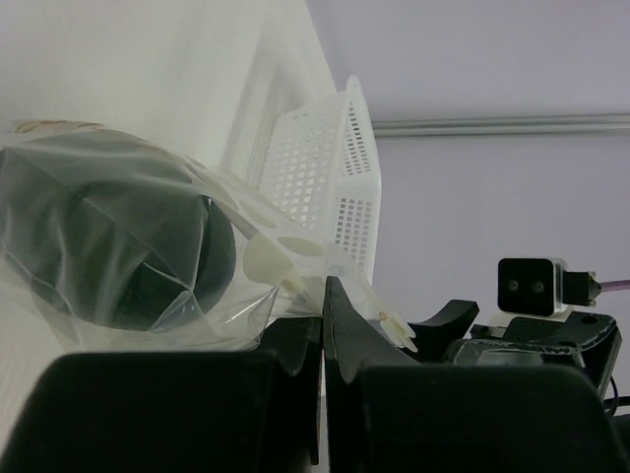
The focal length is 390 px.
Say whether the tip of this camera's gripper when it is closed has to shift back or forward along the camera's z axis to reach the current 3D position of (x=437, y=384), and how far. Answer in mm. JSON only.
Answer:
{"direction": "back", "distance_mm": 117}

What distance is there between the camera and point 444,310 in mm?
275

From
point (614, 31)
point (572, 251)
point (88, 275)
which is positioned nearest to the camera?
point (88, 275)

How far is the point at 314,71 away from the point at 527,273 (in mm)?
480

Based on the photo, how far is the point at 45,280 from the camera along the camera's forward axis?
0.539 ft

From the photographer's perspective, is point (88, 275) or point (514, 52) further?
point (514, 52)

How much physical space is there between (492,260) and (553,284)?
1.666ft

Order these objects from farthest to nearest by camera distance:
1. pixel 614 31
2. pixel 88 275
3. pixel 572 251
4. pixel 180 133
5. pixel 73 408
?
pixel 572 251 > pixel 614 31 > pixel 180 133 > pixel 88 275 > pixel 73 408

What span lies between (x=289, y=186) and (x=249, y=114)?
0.09 metres

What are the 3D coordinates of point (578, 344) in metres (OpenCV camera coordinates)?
(0.131, 0.054, 0.193)

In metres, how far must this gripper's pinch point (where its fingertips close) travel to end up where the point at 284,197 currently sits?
0.27

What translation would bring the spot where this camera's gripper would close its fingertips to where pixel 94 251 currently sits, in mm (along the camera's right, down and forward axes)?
(-91, -13, 4)

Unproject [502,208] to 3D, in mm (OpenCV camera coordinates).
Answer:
(362, -57, 759)

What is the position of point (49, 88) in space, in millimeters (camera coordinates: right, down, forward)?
(-150, -83, 211)

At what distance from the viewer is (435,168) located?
823mm

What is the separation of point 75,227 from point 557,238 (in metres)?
0.78

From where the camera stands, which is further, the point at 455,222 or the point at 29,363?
the point at 455,222

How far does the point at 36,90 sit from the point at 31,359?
0.479 ft

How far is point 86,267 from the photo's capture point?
0.15 metres

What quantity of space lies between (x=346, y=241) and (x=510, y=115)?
1.484ft

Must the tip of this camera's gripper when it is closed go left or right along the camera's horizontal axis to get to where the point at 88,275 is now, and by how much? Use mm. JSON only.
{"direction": "left", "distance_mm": 96}

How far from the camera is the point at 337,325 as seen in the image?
94 mm

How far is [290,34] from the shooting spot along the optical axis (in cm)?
51.9

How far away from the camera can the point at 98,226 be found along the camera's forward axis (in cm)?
15.1

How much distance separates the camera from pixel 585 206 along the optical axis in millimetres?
719

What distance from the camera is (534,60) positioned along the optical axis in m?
0.63

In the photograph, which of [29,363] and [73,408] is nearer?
[73,408]
